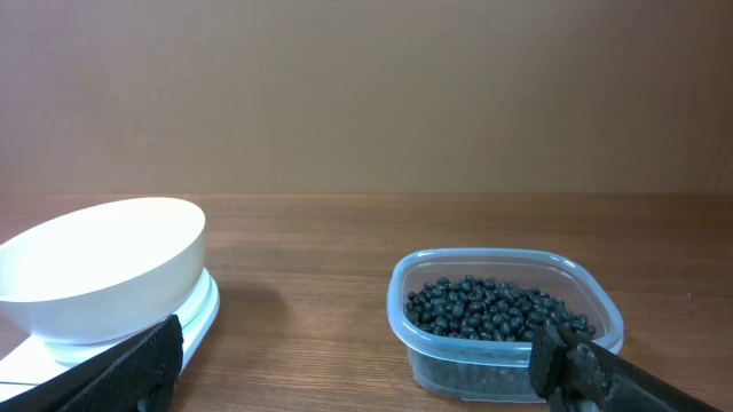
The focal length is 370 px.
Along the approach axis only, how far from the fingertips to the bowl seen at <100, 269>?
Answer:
around 9 inches
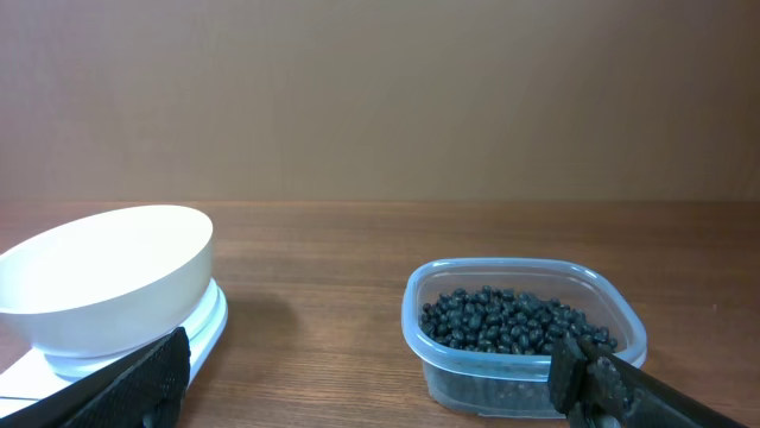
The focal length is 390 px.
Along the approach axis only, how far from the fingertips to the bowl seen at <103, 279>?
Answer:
around 9 inches
